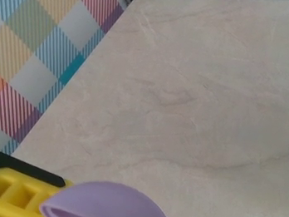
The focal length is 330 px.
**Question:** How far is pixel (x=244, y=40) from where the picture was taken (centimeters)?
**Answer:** 57 cm

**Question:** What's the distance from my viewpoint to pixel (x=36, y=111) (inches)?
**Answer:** 30 in

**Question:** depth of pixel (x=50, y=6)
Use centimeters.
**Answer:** 74 cm

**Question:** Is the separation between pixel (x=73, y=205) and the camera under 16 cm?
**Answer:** yep

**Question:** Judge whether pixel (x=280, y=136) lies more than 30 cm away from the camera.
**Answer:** yep

